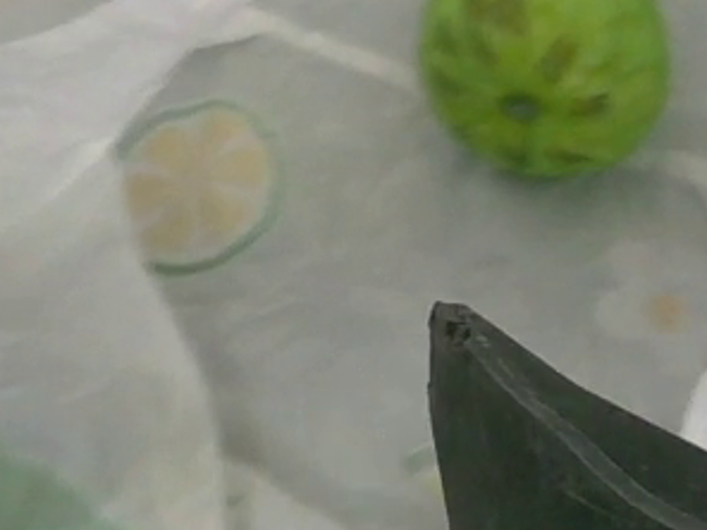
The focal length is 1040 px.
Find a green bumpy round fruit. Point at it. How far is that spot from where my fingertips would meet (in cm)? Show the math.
Where the fingertips would meet: pixel (191, 326), depth ≈ 14.9 cm
Green bumpy round fruit: pixel (548, 53), depth ≈ 28.1 cm
Forward = object depth - fingertip depth = 28.1 - 14.9 = 13.2 cm
Right of the fingertips ≈ 9.2 cm
Down from the fingertips ≈ -5.7 cm
Straight-line distance = sqrt(forward^2 + right^2 + down^2) = sqrt(13.2^2 + 9.2^2 + (-5.7)^2) = 17.1 cm
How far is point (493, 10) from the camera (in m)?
0.285
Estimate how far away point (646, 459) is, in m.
0.088
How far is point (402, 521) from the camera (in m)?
0.296
